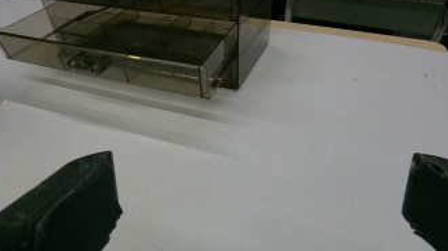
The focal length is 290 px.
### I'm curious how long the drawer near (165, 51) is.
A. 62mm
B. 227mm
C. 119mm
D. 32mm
B

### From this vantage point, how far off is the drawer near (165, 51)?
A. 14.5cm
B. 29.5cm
B

